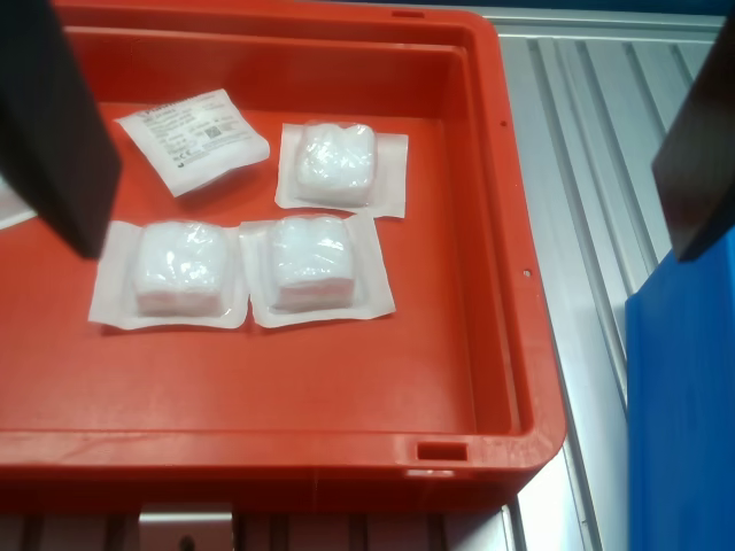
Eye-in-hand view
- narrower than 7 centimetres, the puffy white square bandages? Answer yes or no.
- Yes.
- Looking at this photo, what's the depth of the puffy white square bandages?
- 39.7 centimetres.
